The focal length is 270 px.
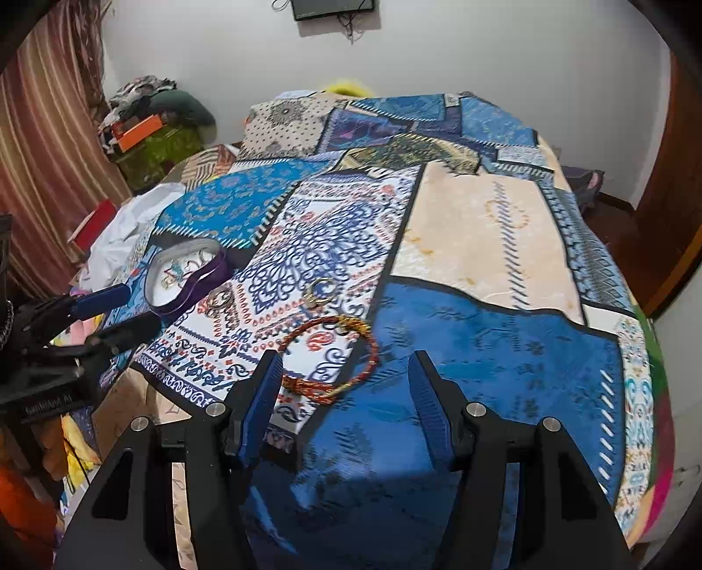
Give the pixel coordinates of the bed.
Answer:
(481, 228)

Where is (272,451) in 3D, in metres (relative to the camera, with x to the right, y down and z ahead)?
(-0.031, 0.071, 0.102)

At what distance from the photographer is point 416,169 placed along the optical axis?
0.28 metres

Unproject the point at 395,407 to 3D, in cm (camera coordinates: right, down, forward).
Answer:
(2.5, 5.5, 11.6)

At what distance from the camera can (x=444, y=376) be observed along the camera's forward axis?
129 millimetres

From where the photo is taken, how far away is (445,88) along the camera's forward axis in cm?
103.6

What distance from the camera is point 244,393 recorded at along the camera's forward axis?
0.273 ft

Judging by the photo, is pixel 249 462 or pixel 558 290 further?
pixel 558 290

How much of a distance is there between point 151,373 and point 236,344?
2.80 inches

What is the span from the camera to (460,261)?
19.5cm

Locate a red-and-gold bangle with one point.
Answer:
(370, 354)

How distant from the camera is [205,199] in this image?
0.36m

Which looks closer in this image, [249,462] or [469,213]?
[249,462]

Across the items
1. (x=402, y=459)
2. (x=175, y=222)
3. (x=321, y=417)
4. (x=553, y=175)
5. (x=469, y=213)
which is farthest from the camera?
(x=553, y=175)

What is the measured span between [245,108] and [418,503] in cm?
182.9

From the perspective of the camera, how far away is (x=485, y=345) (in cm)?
14.3

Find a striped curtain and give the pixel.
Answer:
(44, 130)

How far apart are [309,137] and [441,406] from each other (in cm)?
63.4

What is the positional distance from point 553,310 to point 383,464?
16.3 cm

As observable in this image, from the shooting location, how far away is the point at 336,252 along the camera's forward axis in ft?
0.68
